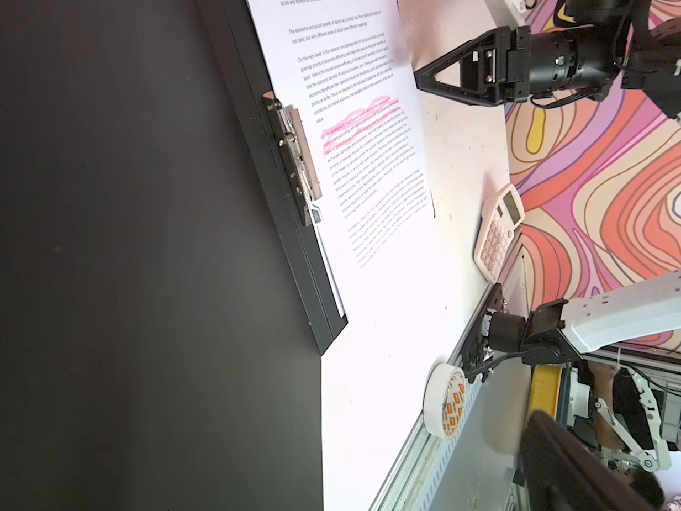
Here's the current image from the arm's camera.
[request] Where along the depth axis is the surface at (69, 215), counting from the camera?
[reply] Depth: 6.9 in.
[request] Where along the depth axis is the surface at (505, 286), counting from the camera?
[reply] Depth: 30.1 in.
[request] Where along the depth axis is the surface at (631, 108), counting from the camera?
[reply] Depth: 25.4 in.
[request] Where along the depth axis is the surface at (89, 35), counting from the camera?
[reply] Depth: 6.8 in.
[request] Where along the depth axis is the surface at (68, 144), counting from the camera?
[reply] Depth: 6.8 in.
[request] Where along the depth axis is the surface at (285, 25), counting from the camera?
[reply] Depth: 10.5 in.
